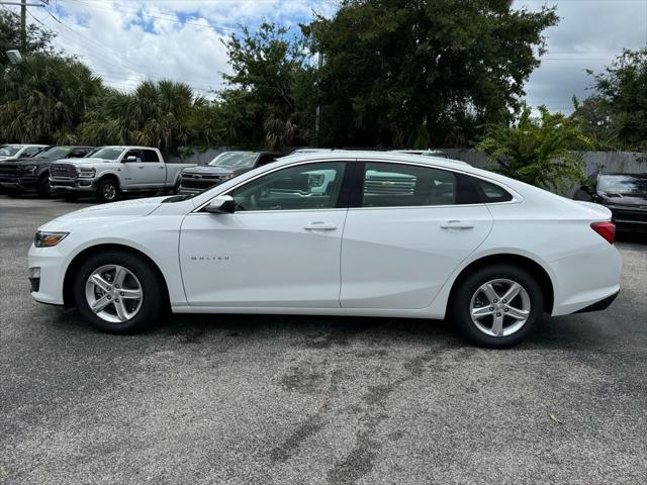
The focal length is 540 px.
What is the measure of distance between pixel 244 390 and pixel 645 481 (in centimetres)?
233

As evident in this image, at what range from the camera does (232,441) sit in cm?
300

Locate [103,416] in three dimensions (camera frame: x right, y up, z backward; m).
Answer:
(-1.31, -1.04, -3.23)

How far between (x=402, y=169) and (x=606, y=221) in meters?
1.70

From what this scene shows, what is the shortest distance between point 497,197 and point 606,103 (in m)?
15.3

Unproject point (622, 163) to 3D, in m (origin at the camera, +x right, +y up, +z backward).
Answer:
(9.33, 2.48, -16.89)

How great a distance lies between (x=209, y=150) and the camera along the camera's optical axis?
918 inches

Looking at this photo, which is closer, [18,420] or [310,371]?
[18,420]

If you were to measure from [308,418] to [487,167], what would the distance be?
1183 cm

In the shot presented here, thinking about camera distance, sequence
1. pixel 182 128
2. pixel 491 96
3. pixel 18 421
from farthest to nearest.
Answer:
pixel 182 128 → pixel 491 96 → pixel 18 421

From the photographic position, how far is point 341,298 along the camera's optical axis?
4.38 metres

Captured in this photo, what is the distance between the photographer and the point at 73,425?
3.12m

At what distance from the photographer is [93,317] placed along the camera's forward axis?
4.54m

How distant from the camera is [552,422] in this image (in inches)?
129

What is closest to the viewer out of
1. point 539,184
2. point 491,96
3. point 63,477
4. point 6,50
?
point 63,477

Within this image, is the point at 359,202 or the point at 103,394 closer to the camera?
the point at 103,394

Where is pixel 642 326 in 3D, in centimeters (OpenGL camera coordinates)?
(306, -81, -519)

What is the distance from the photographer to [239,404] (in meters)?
3.41

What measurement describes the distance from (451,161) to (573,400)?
7.32 feet

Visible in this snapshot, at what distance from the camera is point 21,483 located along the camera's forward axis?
2.59 meters

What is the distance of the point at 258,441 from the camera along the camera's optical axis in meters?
3.00

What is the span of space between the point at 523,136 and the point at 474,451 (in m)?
11.0

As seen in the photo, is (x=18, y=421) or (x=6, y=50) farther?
(x=6, y=50)
